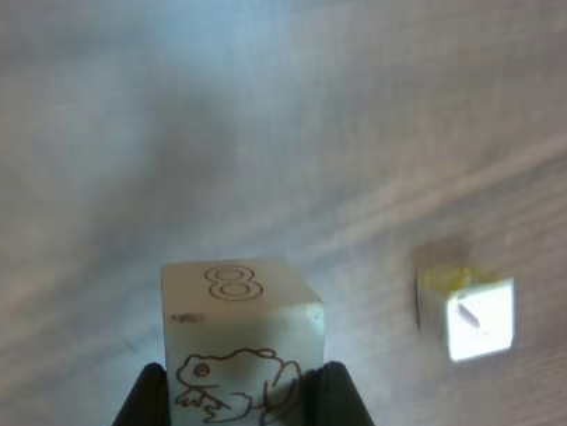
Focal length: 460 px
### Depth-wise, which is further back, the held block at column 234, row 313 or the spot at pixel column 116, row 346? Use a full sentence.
Between the held block at column 234, row 313 and the spot at pixel column 116, row 346, the object deeper in the scene is the spot at pixel column 116, row 346.

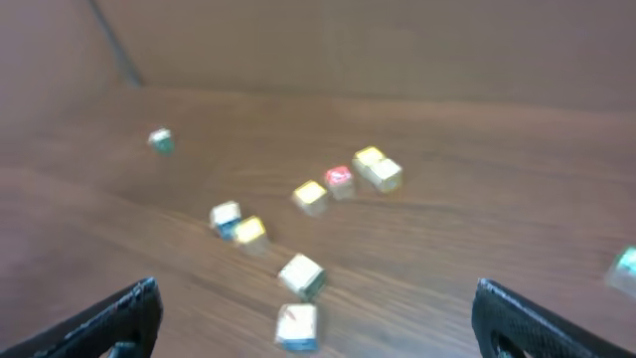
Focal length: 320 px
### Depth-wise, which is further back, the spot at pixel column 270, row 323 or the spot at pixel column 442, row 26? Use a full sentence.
Between the spot at pixel column 270, row 323 and the spot at pixel column 442, row 26, the object deeper in the scene is the spot at pixel column 442, row 26.

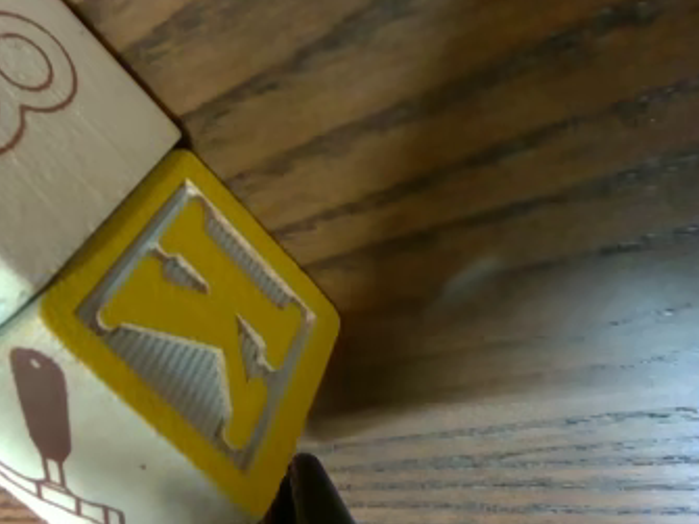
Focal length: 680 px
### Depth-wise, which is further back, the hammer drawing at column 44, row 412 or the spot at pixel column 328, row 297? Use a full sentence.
Between the hammer drawing at column 44, row 412 and the spot at pixel column 328, row 297, the object deeper in the scene is the spot at pixel column 328, row 297.

